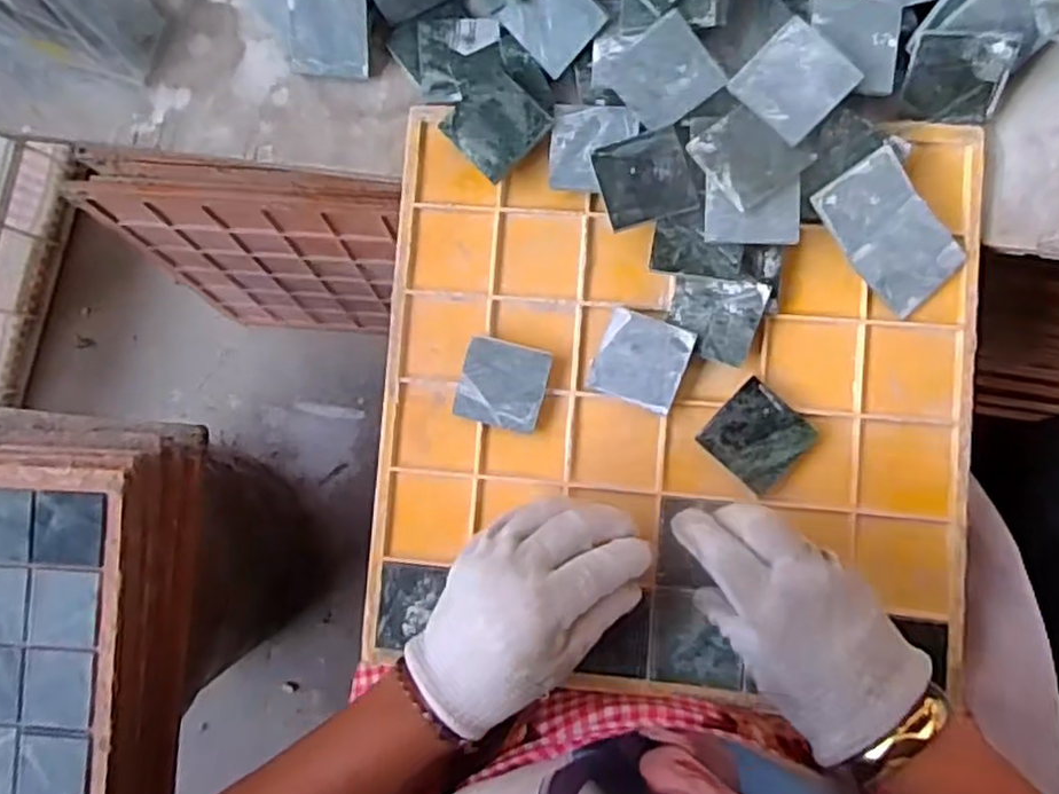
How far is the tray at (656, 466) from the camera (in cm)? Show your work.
Edge pixels: (380, 405), (972, 405)
Real span ≈ 33.1 cm
Apparent span = 972 - 380 = 592 px
Focal length ≈ 770 px
Depth = focal length * real span / apparent span = 770 * 33.1 / 592 = 43.1 cm
